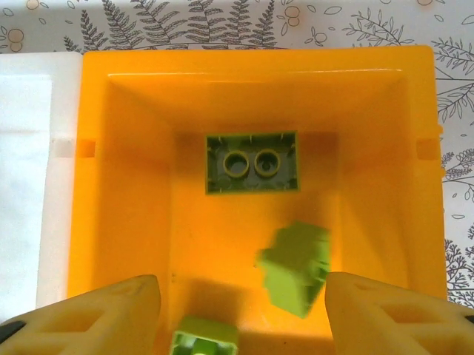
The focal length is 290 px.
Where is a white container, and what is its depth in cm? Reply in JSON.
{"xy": [38, 179], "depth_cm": 17.9}
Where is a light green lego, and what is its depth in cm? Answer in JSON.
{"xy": [295, 264], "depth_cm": 13.2}
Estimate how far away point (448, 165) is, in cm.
16.3
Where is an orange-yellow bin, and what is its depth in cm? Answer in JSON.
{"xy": [359, 106], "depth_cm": 12.5}
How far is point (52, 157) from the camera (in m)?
0.10
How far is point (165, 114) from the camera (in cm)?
13.8
